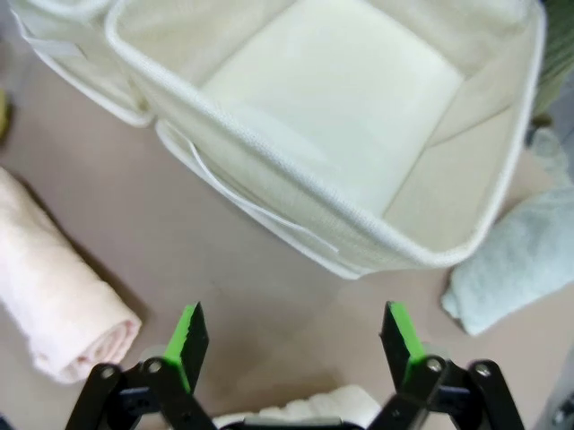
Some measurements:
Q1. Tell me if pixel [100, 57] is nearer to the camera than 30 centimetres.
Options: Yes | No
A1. Yes

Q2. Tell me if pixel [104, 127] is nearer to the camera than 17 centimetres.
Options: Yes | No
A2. No

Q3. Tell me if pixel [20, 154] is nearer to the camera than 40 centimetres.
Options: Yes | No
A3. Yes

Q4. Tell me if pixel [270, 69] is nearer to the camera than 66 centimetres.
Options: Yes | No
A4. Yes

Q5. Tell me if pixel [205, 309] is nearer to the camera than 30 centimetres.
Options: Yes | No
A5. Yes

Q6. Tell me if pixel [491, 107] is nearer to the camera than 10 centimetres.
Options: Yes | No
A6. No

